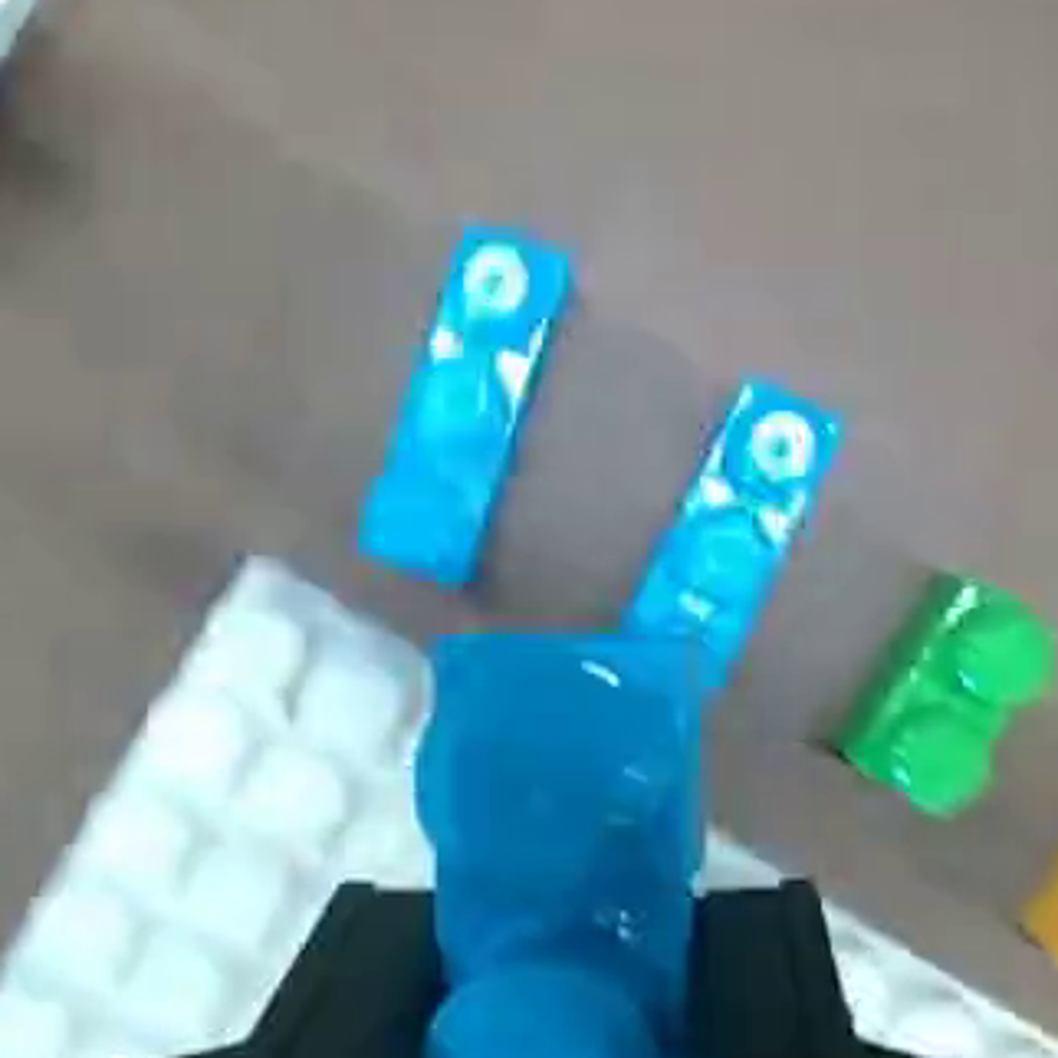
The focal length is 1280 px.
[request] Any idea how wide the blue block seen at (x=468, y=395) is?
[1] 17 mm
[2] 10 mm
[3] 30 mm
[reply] 3
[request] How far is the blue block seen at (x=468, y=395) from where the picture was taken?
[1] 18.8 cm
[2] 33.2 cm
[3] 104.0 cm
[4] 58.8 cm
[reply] 2
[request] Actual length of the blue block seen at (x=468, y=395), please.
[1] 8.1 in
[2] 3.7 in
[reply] 2
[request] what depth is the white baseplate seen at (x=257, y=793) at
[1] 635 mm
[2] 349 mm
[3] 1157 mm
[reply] 2
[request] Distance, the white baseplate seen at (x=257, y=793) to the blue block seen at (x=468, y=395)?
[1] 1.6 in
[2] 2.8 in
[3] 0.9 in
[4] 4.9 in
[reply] 4
